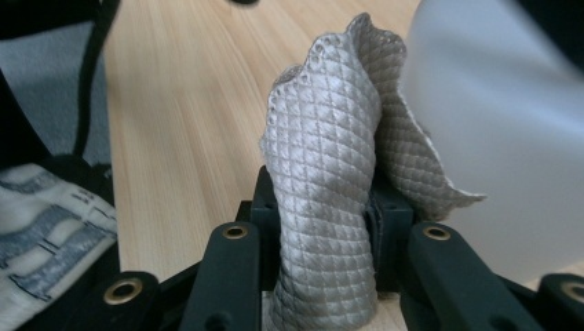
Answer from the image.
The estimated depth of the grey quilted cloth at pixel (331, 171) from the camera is 7.2 centimetres.
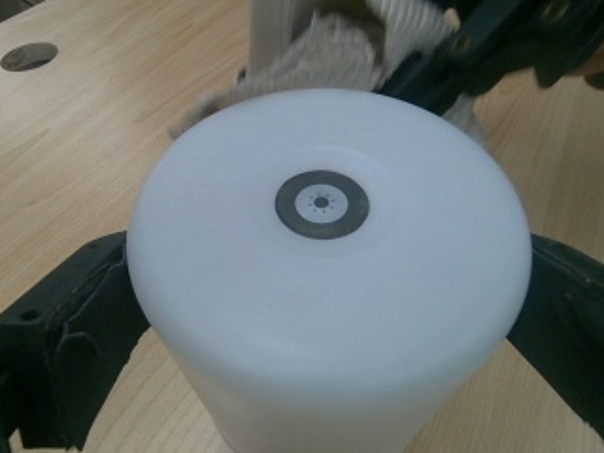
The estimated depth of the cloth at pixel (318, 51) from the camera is 11.6 centimetres.
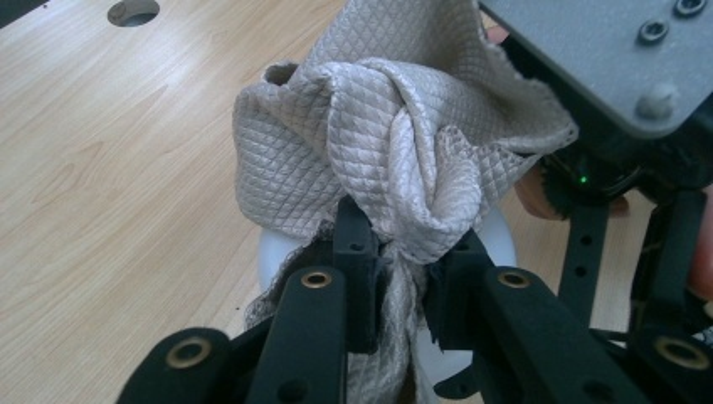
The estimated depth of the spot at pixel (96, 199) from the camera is 25.3 centimetres.
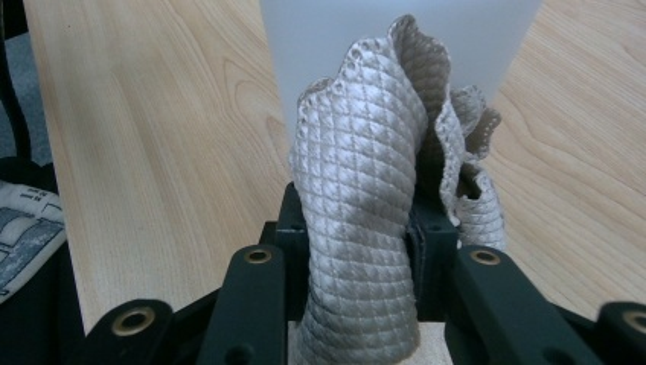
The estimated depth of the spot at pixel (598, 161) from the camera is 17.9 centimetres.
